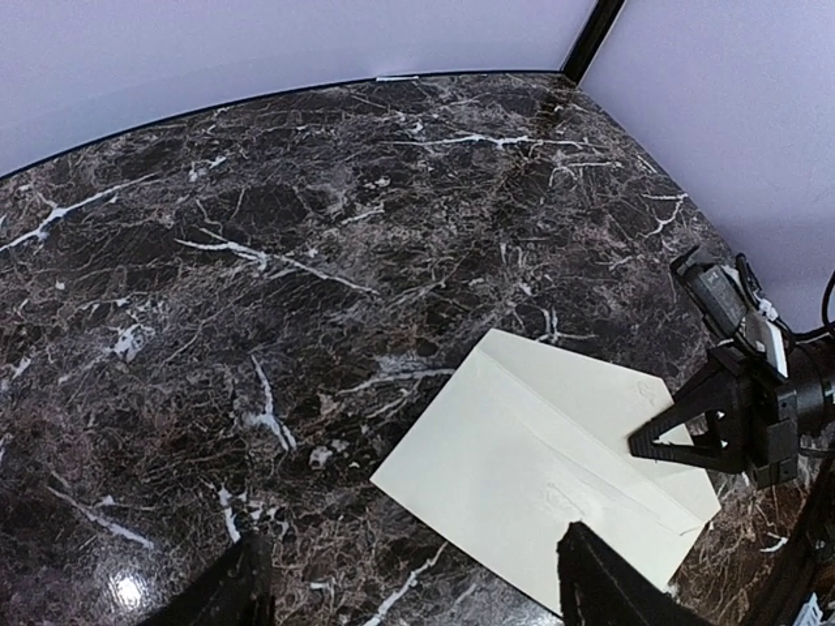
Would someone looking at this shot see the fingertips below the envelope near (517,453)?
yes
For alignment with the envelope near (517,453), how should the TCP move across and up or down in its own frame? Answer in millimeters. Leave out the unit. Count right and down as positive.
[73, 118]
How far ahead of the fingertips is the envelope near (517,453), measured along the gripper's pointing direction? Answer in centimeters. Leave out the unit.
16.6
